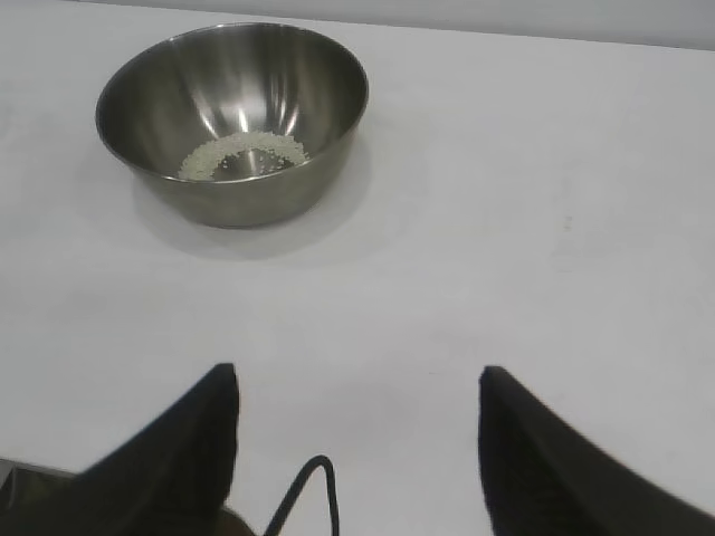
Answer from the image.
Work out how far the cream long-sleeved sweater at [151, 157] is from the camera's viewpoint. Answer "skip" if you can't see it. skip
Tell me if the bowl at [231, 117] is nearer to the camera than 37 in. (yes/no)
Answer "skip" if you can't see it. yes
